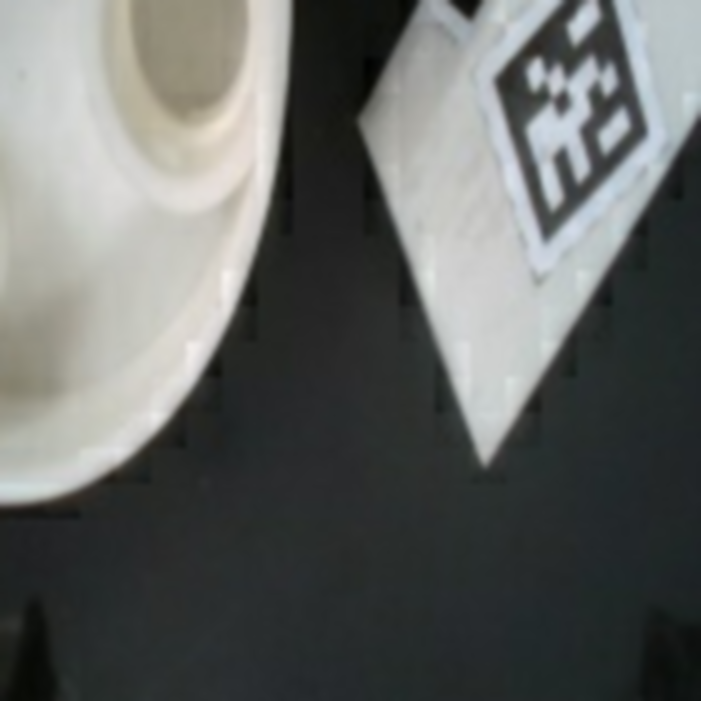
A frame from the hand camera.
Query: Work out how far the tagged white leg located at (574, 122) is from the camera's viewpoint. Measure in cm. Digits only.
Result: 12.0
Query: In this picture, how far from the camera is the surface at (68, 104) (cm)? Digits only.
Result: 12.9
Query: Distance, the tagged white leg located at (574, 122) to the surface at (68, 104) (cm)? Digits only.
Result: 9.1
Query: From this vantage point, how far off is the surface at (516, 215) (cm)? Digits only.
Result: 12.2
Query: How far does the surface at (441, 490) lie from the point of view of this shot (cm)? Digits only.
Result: 17.4
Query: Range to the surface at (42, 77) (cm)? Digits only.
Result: 12.7
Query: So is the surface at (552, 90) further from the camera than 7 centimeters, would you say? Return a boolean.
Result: True
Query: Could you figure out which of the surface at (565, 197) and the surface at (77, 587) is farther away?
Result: surface at (77, 587)
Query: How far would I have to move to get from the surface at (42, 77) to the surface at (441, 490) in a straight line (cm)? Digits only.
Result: 10.4
